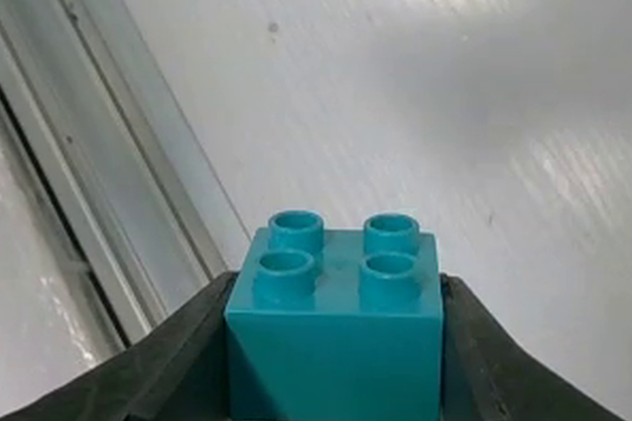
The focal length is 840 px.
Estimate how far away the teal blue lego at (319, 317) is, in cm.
12.1
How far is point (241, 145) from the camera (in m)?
0.300
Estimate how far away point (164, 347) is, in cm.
10.5
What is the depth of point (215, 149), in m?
0.303
